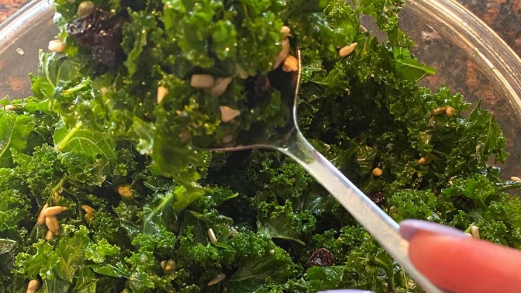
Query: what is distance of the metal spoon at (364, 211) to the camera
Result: 23.9 cm
